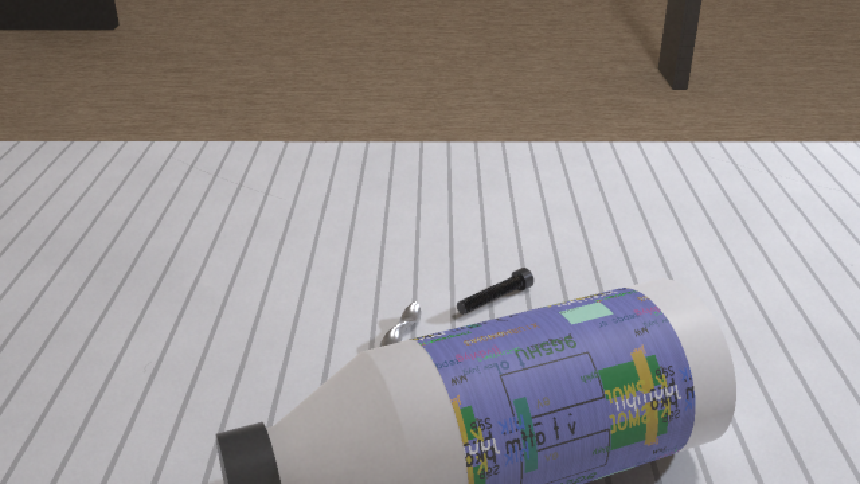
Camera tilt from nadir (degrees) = 60 degrees
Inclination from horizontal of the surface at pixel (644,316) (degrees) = 11 degrees
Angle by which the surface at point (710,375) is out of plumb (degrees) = 30 degrees
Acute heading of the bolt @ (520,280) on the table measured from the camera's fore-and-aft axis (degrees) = 52 degrees
